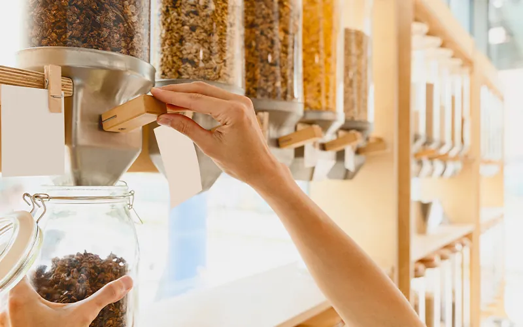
The metal dispenser funnel near [88, 107] has a depth from the camera of 1.079 m.
The blank paper tag near [178, 164] has a depth from the camera of 1.091 m.
The spot at [197, 25] has a depth from the camera of 1.199 m.
The spot at [93, 61] has a depth from the camera of 1.030 m.
The spot at [102, 127] has a depth from the camera of 1.100 m.
The spot at [72, 116] has a depth from the camera of 1.072 m.
The real-world distance between the blank paper tag near [178, 164] and the metal dispenser funnel near [88, 107] is approximately 0.161 m.
